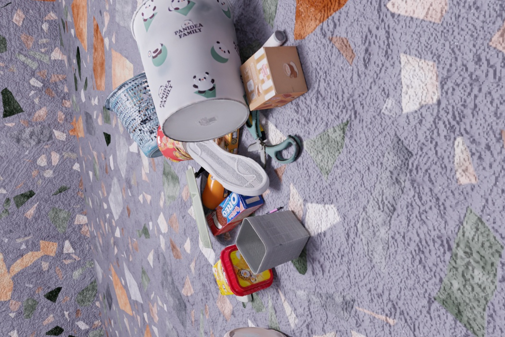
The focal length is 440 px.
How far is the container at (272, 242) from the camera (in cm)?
89.8
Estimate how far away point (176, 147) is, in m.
1.10
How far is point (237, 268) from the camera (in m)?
0.99
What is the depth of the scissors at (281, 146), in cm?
91.6
